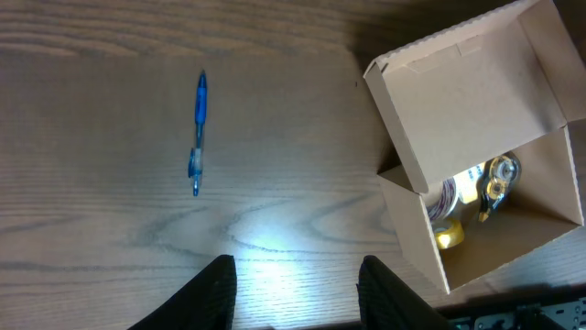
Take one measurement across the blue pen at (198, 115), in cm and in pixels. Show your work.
Physical span ≈ 14.4 cm
Edge pixels: (193, 194), (202, 73)
Span in pixels = √((202 - 193)² + (194 - 73)²) = 121 px
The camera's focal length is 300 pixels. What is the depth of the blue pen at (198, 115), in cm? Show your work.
Depth = focal length · physical span / span in pixels = 300 · 14.4 / 121 = 35.7 cm
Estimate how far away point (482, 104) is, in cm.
32.0
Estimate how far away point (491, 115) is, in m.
0.32
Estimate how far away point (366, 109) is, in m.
0.39
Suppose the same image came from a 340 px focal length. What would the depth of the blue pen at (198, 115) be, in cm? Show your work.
Depth = focal length · physical span / span in pixels = 340 · 14.4 / 121 = 40.5 cm
